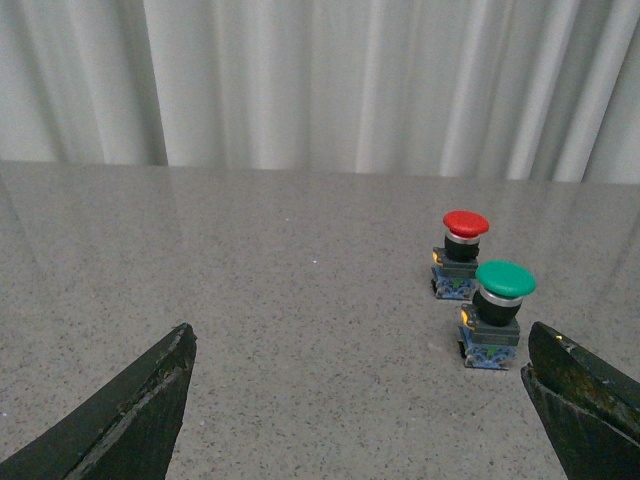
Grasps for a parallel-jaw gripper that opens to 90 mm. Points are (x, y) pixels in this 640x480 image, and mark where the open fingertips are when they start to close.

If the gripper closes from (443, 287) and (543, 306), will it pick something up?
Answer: Yes

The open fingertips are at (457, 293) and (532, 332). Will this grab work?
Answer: Yes

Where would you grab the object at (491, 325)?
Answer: [[456, 305], [535, 310]]

